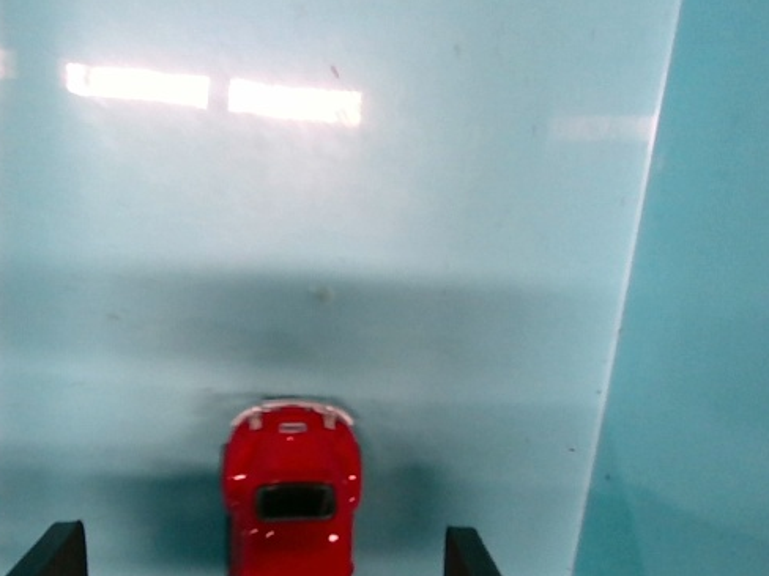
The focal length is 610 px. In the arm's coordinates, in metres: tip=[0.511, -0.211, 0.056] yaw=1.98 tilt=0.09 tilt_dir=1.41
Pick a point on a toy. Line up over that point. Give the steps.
Toy: pixel (259, 572)
Where the gripper would land: (269, 509)
Error right in the picture ≈ -0.004 m
Error up in the picture ≈ -0.021 m
Picture right, in the arm's axes = (cos(yaw), sin(yaw)) = (cos(1.98), sin(1.98)) = (-0.398, 0.917)
Picture up, in the arm's axes = (-sin(yaw), cos(yaw)) = (-0.917, -0.398)
Move = error right · picture right + error up · picture up = -0.004 · (-0.398, 0.917) + (-0.021) · (-0.917, -0.398) = (0.021, 0.005) m
Goal = tip + move = (0.511, -0.211) + (0.021, 0.005) = (0.532, -0.206) m
Distance to move = √(0.021² + 0.005²) = 0.022 m
Lined up before the move (within 0.02 m)? 0.022 ≥ 0.02, so no
